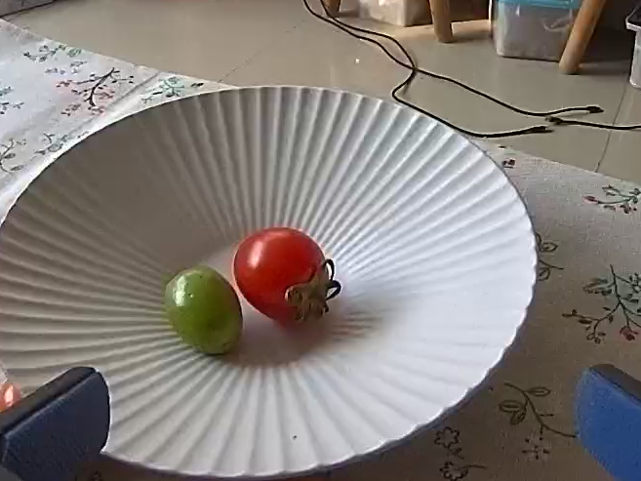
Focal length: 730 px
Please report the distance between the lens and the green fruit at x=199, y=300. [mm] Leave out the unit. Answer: 258
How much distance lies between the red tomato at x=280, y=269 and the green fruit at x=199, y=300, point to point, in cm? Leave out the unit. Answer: 3.1
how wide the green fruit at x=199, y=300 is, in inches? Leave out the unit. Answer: 1.0
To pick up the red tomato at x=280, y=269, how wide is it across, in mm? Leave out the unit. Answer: 40
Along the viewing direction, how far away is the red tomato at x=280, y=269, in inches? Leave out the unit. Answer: 10.4
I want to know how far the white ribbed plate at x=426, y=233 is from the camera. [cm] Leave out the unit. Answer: 29.4
